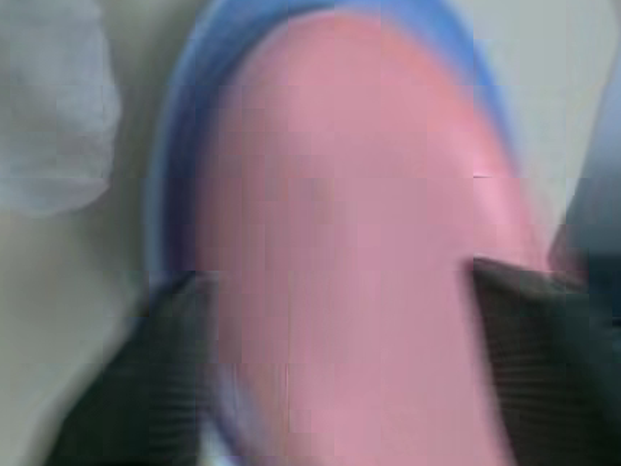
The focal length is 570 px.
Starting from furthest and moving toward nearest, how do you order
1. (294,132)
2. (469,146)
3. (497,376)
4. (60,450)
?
(469,146) → (294,132) → (497,376) → (60,450)

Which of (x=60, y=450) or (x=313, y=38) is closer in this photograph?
(x=60, y=450)

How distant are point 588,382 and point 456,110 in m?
0.195

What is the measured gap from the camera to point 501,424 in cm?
9.1

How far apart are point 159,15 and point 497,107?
17.3 cm

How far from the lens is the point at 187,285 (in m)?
0.092

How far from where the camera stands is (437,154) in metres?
0.241

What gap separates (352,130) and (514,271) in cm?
12.3

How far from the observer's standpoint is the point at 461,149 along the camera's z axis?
0.250 m

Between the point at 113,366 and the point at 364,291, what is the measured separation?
5.53 inches

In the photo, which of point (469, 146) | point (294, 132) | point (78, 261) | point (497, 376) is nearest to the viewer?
point (497, 376)

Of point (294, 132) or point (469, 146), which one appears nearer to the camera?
point (294, 132)

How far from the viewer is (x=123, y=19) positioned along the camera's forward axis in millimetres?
154

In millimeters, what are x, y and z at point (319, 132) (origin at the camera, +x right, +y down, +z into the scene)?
(3, -35, 198)

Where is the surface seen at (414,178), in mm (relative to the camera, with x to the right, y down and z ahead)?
(42, -22, 232)

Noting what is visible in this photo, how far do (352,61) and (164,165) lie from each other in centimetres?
10.1

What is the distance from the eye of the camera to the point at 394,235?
22.1cm

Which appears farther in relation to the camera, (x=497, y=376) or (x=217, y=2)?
(x=217, y=2)

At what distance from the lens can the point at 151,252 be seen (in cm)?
14.0

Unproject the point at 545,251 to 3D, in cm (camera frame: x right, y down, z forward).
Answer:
(11.5, 0.9, 28.5)

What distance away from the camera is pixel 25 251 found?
4.96 inches

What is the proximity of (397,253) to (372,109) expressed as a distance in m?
0.056

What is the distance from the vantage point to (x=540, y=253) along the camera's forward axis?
0.925ft
